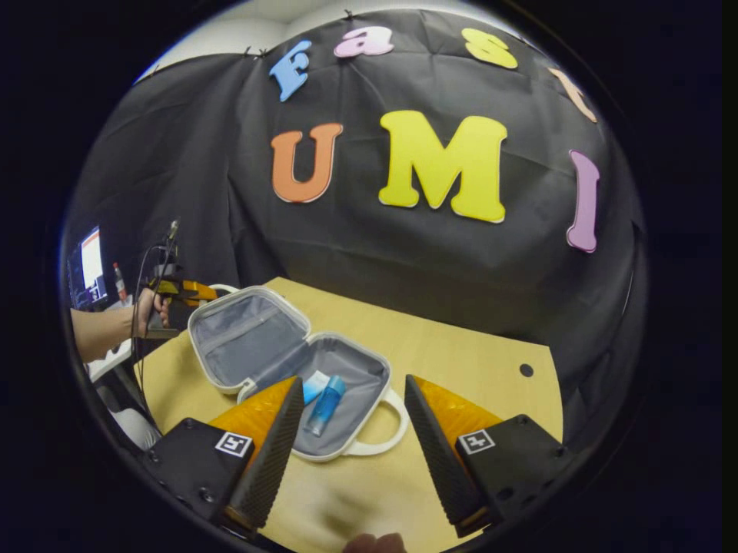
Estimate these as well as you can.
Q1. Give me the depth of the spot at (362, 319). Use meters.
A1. 0.751 m

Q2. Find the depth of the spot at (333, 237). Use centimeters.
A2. 77.2 cm

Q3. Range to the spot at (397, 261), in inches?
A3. 29.7 in

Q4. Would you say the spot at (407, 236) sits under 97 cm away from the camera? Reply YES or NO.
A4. YES

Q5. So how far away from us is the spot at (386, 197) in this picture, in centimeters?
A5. 68.4 cm

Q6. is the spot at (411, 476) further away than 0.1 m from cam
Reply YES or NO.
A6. YES

